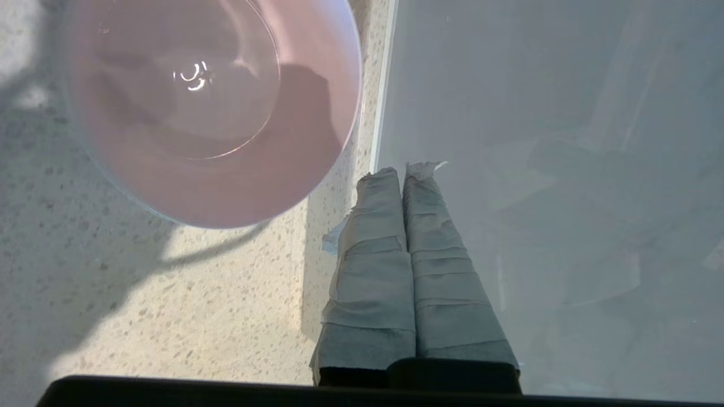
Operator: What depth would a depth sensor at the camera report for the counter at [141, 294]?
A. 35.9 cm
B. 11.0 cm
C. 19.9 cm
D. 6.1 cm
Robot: C.
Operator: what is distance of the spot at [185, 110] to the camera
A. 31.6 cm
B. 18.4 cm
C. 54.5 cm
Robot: B.
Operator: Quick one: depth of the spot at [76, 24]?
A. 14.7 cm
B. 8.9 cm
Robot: A.
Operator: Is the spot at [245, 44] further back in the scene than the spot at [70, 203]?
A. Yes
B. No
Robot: A.
